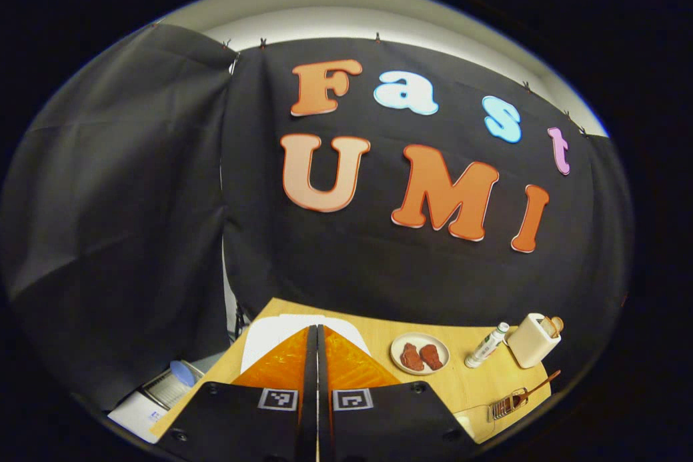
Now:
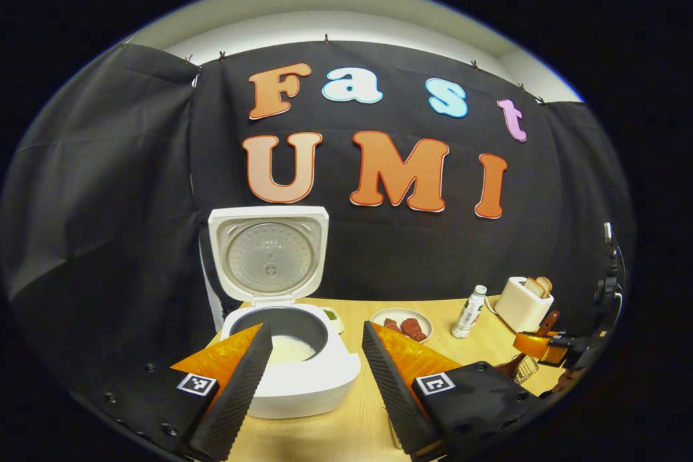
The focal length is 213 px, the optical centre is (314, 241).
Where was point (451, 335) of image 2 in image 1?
[464, 364]
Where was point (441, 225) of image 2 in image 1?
[476, 253]
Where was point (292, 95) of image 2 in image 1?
[340, 94]
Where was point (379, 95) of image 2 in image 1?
[434, 107]
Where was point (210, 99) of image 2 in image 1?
[248, 87]
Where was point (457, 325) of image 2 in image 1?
[472, 356]
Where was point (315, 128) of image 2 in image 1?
[362, 134]
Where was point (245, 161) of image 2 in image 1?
[282, 160]
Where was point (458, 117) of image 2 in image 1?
[511, 142]
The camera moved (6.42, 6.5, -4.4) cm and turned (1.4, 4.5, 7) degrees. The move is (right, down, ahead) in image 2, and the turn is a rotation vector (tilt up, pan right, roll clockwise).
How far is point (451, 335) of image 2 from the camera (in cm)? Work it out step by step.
In image 1: (464, 364)
Lens distortion: too large to triangulate
Depth ~ 50.7 cm
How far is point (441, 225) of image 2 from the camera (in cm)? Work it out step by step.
In image 1: (476, 253)
Lens distortion: too large to triangulate
Depth ~ 67.8 cm
